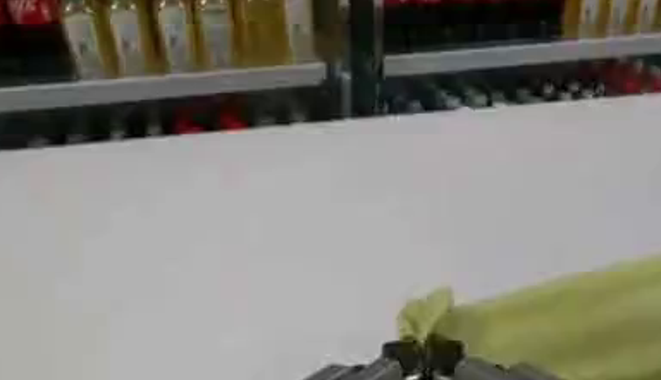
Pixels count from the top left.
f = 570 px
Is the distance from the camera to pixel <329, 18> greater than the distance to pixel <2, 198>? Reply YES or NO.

YES.

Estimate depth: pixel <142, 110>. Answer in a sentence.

Measured from the camera, pixel <142, 110> is 1233 mm away.

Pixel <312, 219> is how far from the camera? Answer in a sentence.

Seen from the camera, pixel <312, 219> lies at a depth of 429 mm.

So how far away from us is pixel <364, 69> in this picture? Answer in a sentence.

In this image, the depth of pixel <364, 69> is roughly 1018 mm.

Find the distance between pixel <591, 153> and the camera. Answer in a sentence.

Along the camera's viewing axis, pixel <591, 153> is 518 mm out.

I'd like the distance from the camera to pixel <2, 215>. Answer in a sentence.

Pixel <2, 215> is at a depth of 454 mm.

